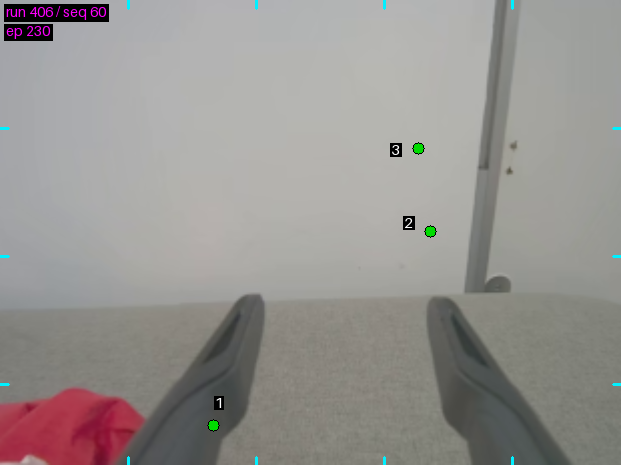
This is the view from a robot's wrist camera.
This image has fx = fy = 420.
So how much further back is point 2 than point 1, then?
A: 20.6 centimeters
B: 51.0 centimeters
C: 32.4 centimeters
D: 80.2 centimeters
B
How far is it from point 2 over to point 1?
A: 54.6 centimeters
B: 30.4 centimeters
A
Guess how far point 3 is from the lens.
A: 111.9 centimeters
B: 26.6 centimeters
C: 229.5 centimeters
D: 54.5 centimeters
D
